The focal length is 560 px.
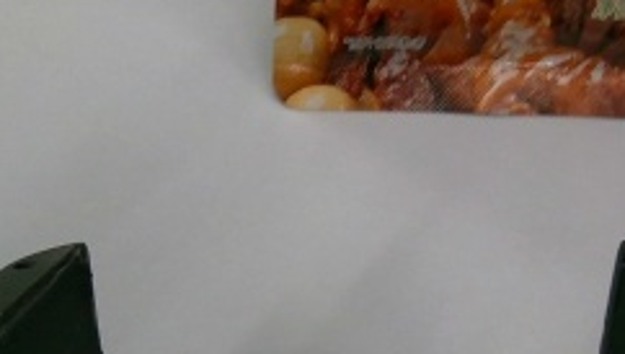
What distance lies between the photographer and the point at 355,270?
162 mm

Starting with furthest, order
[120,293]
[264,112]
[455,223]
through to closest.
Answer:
[264,112], [455,223], [120,293]

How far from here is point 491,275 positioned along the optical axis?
0.16 metres

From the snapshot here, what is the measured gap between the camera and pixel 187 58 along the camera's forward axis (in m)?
0.20

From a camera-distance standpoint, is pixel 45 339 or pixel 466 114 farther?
pixel 466 114

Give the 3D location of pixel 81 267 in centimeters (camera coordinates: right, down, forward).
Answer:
(-3.7, 1.4, 8.7)

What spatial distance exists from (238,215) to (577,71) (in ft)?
0.40

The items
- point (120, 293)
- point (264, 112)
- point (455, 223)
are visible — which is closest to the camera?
point (120, 293)

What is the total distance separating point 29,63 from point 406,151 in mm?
135

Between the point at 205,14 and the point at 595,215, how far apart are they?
155 mm

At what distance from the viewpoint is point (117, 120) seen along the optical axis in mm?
187

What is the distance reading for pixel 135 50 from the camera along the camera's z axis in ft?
0.67

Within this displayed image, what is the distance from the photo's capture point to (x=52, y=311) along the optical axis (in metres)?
0.08

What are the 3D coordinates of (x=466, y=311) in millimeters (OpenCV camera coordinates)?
(43, 38, 157)

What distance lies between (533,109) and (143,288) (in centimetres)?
14.2

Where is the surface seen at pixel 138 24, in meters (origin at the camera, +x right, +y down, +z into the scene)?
(-0.065, -0.057, 0.214)

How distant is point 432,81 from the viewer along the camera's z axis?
0.633 feet

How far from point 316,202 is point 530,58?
0.09 meters

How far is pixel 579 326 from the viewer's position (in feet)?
0.51

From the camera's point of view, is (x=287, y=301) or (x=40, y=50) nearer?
(x=287, y=301)

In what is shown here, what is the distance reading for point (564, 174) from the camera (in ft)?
0.61

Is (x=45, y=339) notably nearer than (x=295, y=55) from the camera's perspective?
Yes

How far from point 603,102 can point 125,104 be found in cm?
16.3
